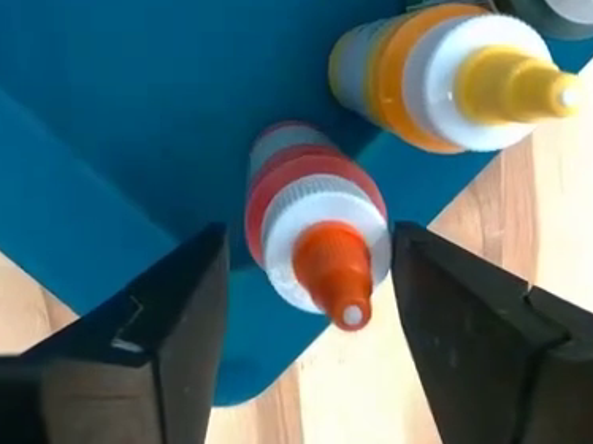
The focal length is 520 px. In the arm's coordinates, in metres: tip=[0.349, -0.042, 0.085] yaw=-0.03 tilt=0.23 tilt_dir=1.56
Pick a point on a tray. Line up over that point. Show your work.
Tray: at (57, 32)
Spot straight below the gripper: (321, 251)
Offset right in the image ~ -0.089 m
Offset up in the image ~ 0.055 m
Image right, in the arm's axes = (cos(yaw), sin(yaw)) = (cos(-0.03), sin(-0.03)) = (1.000, -0.030)
Image up, in the arm's axes = (-sin(yaw), cos(yaw)) = (0.030, 1.000)
Move = offset right * image right + offset up * image up = -0.089 * (1.000, -0.030) + 0.055 * (0.030, 1.000) = (-0.087, 0.058) m
New position = tip + move = (0.349, -0.042) + (-0.087, 0.058) = (0.262, 0.016) m
Distance to move = sqrt((-0.087)**2 + 0.058**2) = 0.105 m
Lined up to begin with (within 0.02 m)? 0.105 >= 0.02, so no
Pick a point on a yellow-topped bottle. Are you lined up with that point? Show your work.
Yellow-topped bottle: at (444, 70)
Spot straight below the gripper: (321, 251)
Offset right in the image ~ 0.023 m
Offset up in the image ~ 0.038 m
Image right, in the arm's axes = (cos(yaw), sin(yaw)) = (cos(-0.03), sin(-0.03)) = (1.000, -0.030)
Image up, in the arm's axes = (-sin(yaw), cos(yaw)) = (0.030, 1.000)
Move = offset right * image right + offset up * image up = 0.023 * (1.000, -0.030) + 0.038 * (0.030, 1.000) = (0.024, 0.037) m
New position = tip + move = (0.349, -0.042) + (0.024, 0.037) = (0.373, -0.005) m
Distance to move = sqrt(0.024**2 + 0.037**2) = 0.044 m
Lined up (within 0.02 m)? 0.044 >= 0.02, so no
